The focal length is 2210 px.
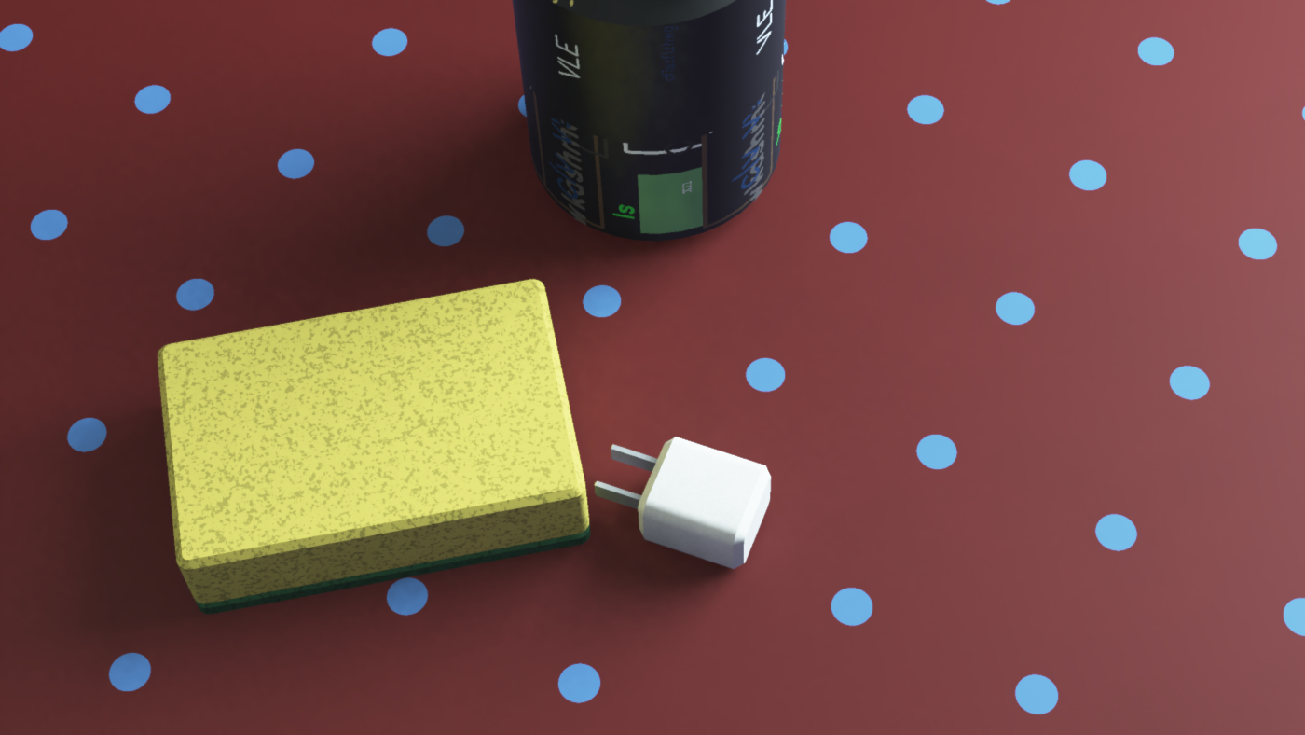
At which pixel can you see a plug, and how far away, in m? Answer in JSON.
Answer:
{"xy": [696, 500], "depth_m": 0.616}

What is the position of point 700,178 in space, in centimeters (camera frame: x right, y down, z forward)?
(1.4, -5.6, 65.7)

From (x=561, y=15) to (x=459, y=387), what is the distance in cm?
10.8

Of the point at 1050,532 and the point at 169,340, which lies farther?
the point at 169,340

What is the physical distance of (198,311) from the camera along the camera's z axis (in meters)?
0.678

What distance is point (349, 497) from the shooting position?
60.7 centimetres

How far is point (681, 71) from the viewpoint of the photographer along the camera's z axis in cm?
61.1

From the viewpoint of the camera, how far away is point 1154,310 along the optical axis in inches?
26.34

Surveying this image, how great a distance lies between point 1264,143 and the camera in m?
0.700

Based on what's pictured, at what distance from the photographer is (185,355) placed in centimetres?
63.3

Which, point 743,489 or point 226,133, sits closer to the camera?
point 743,489

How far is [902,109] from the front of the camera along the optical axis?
2.333 ft

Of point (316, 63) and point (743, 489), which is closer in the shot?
point (743, 489)

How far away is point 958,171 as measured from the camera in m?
0.698

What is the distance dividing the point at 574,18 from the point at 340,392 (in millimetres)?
125

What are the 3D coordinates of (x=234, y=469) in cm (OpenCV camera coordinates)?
(-11.6, 2.8, 61.3)

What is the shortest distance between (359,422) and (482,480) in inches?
1.58

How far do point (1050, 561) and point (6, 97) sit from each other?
14.49 inches
